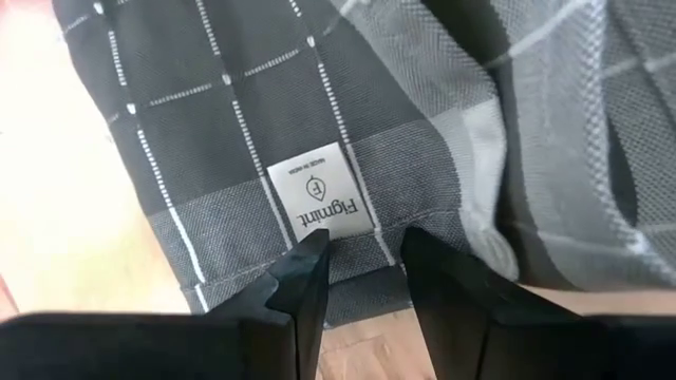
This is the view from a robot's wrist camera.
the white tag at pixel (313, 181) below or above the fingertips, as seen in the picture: above
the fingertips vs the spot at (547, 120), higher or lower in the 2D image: lower
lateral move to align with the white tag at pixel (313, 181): 18mm left
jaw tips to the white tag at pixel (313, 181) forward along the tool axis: 6mm
